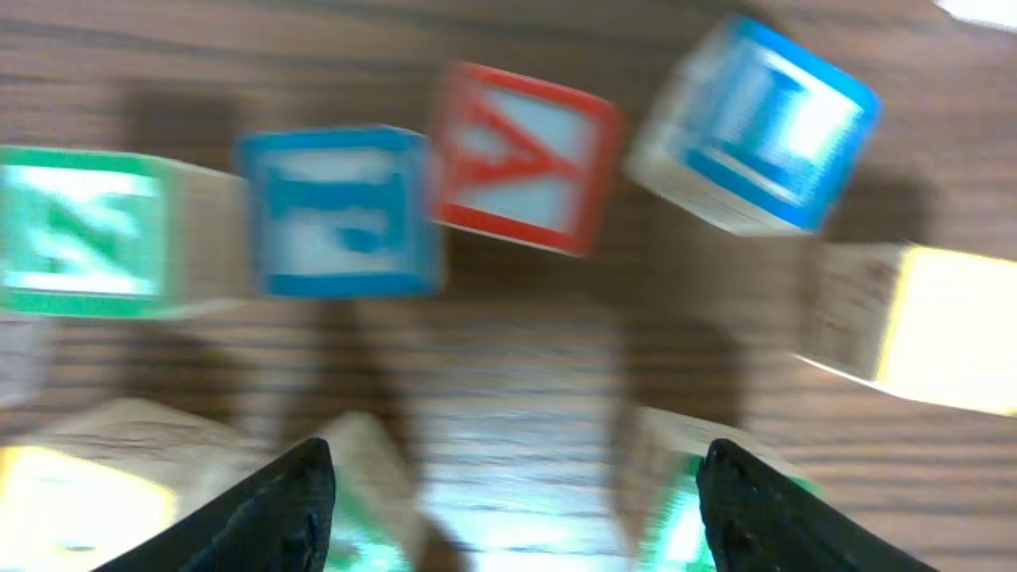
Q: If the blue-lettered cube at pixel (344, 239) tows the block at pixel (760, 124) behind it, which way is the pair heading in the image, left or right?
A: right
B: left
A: B
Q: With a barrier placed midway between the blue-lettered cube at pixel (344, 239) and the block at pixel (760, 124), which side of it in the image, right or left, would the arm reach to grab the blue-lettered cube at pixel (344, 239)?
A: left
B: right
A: A
